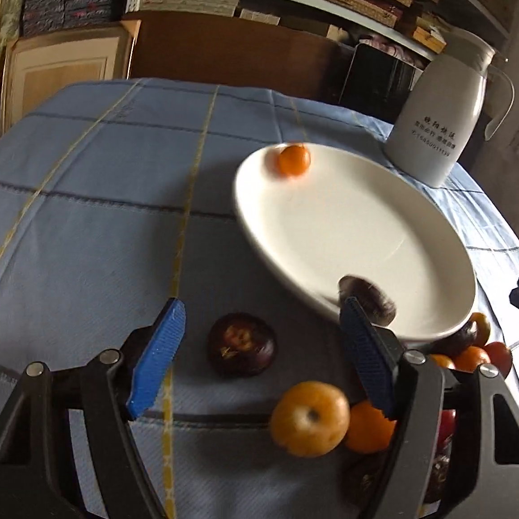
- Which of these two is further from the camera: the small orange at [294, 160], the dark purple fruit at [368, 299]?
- the small orange
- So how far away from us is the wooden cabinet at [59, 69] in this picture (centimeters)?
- approx. 72.0 cm
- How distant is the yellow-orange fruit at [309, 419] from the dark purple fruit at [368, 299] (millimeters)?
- approx. 79 mm
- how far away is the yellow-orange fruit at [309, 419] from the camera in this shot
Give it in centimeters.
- approx. 11.1 cm
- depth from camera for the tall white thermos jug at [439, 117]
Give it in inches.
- approx. 13.9 in
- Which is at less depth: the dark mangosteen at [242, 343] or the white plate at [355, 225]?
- the dark mangosteen
